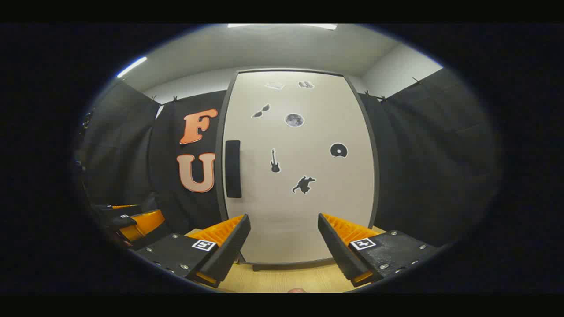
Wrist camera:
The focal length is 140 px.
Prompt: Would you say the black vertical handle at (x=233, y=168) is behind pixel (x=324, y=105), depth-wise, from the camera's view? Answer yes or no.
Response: No.

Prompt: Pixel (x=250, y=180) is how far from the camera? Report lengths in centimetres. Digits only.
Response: 32.3

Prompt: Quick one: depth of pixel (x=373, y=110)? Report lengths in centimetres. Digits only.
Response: 105.4

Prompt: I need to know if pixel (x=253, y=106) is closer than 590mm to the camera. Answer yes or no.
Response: Yes.

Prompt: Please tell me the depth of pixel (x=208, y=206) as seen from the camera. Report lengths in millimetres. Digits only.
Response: 896

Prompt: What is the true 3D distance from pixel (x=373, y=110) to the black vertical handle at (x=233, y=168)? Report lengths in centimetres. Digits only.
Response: 136.6

